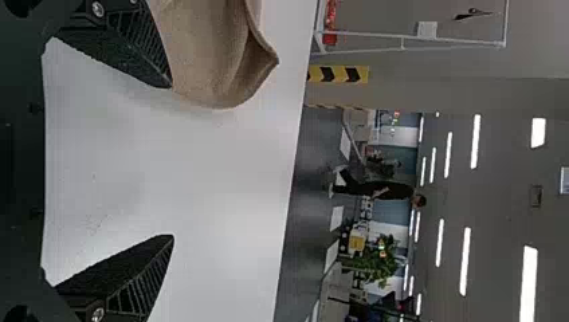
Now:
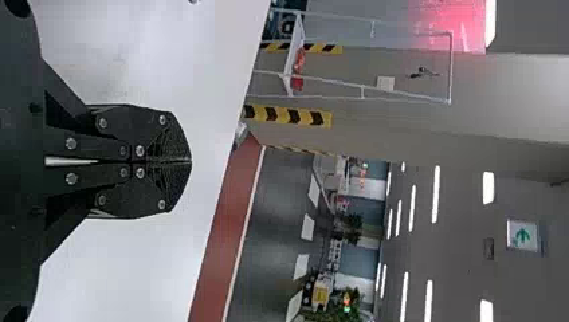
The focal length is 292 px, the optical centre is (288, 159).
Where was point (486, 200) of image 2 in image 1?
[535, 144]
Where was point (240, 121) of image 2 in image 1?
hidden
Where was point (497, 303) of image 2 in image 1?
[542, 249]
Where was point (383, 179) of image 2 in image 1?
[414, 126]
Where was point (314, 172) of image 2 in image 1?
[344, 125]
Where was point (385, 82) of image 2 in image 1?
[427, 27]
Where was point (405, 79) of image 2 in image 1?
[451, 22]
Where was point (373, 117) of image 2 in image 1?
[415, 68]
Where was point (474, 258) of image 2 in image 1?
[518, 205]
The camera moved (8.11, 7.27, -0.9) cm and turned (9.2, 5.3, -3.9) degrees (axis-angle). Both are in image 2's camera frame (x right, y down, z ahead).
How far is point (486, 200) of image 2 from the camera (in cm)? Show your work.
In image 1: (535, 144)
Lens distortion: small
With the camera's turn undone = (535, 144) rotated by (-9.2, -5.3, 3.9) degrees = (493, 205)
Parallax in x = 493 - 486 = 7 px, too small to triangulate
Depth ≈ 375.4 cm
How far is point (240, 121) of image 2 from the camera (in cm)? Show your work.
In image 1: hidden, so can't triangulate
Depth ≈ 225.4 cm
